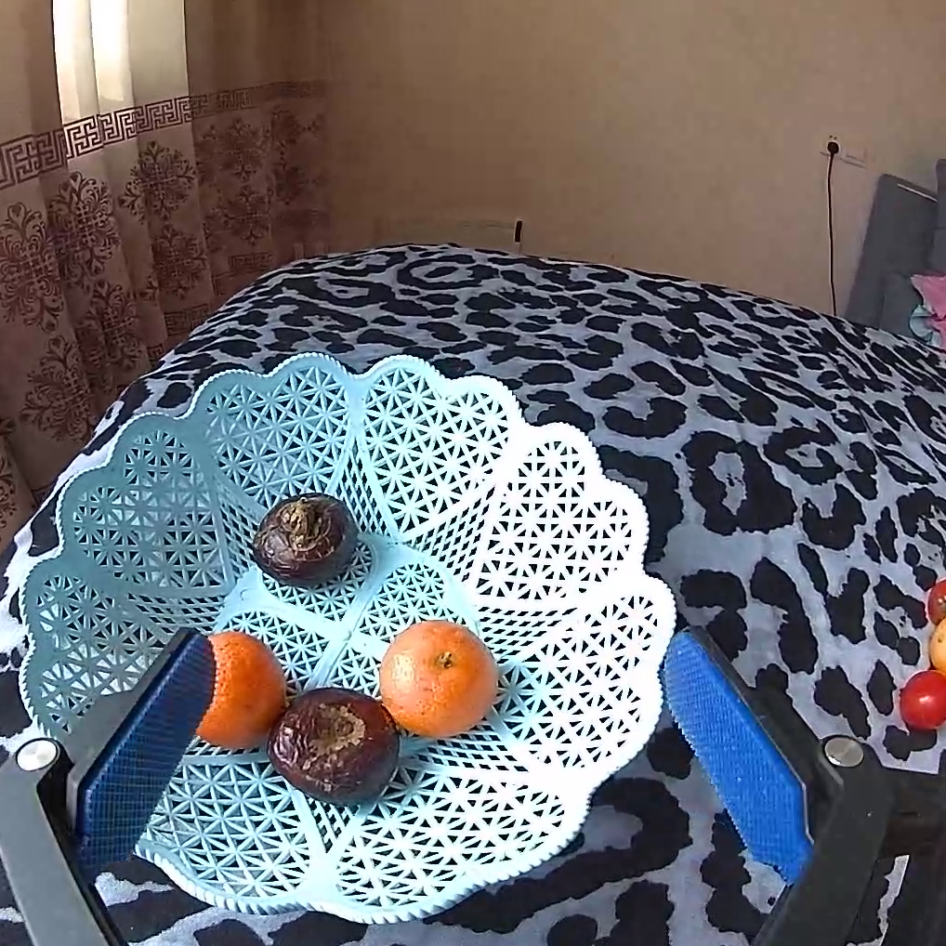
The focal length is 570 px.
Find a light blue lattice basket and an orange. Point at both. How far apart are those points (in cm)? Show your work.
Light blue lattice basket: pixel (490, 522), depth ≈ 23.9 cm
Orange: pixel (439, 673), depth ≈ 16.9 cm
Gap across the image ≈ 4.6 cm
Depth gap = 23.9 − 16.9 = 7.0 cm
Total distance = √(gap across the image² + depth gap²) = √(4.6² + 7.0²) = 8.4 cm
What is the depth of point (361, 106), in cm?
133.5
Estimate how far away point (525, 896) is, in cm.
14.2
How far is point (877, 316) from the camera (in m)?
1.317
